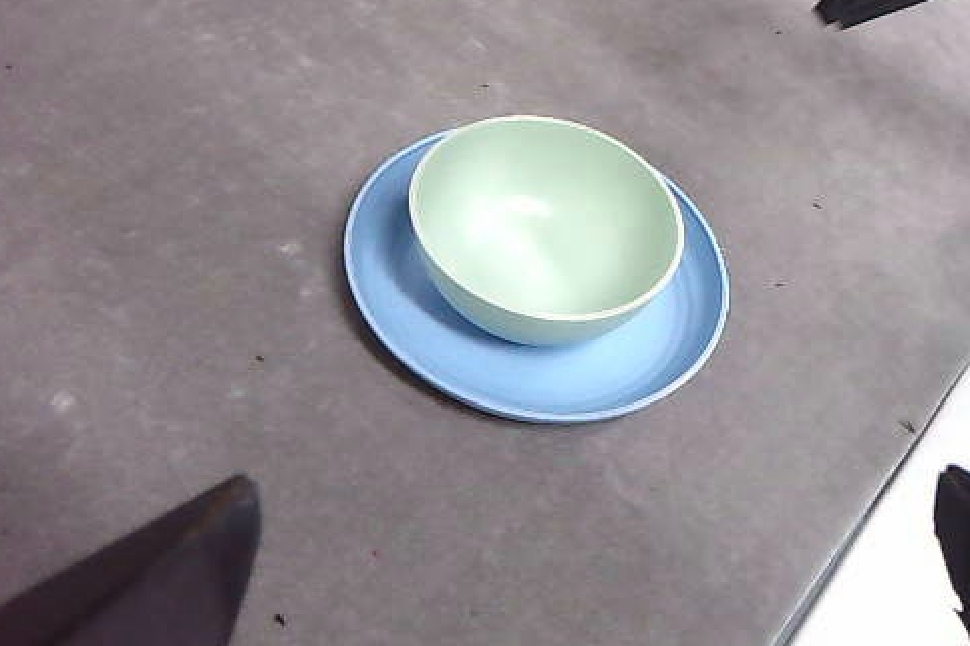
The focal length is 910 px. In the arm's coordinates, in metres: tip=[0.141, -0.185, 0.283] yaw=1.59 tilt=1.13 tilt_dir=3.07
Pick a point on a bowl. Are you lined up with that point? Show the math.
Bowl: pixel (540, 224)
Going straight down, the gripper lands: below the picture
Offset right in the picture ≈ 0.010 m
Offset up in the picture ≈ 0.311 m
Picture right, in the arm's axes = (cos(yaw), sin(yaw)) = (cos(1.59), sin(1.59)) = (-0.019, 1.000)
Picture up, in the arm's axes = (-sin(yaw), cos(yaw)) = (-1.000, -0.019)
Move = offset right * picture right + offset up * picture up = 0.010 * (-0.019, 1.000) + 0.311 * (-1.000, -0.019) = (-0.311, 0.004) m
Goal = tip + move = (0.141, -0.185) + (-0.311, 0.004) = (-0.170, -0.181) m
Length of the move = sqrt((-0.311)^2 + 0.004^2) = 0.311 m
Lined up (within 0.02 m)? 0.311 >= 0.02, so no
